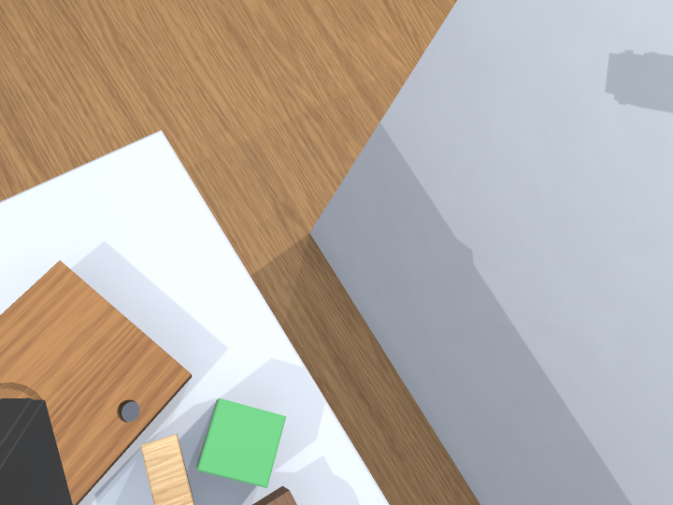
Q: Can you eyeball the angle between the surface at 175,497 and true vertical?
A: 90 deg
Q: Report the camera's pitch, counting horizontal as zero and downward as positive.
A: 70 deg
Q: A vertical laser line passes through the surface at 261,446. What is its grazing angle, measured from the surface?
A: 90 deg
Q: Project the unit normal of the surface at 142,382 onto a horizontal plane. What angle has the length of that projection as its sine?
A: 0 deg
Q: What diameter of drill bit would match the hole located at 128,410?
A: 14 millimeters
